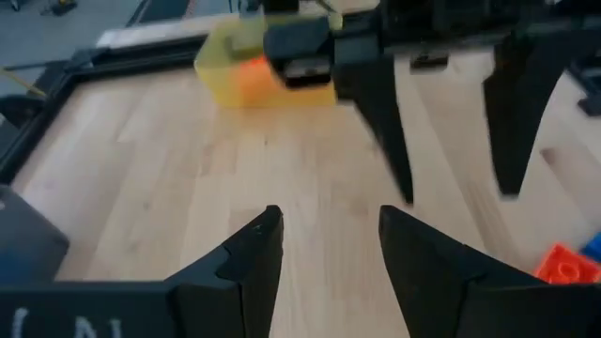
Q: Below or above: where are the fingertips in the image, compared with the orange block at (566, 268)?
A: above
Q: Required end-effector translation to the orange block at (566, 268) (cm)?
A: 18.8 cm right; 8.9 cm down; 9.2 cm forward
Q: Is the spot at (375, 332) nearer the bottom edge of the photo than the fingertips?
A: yes
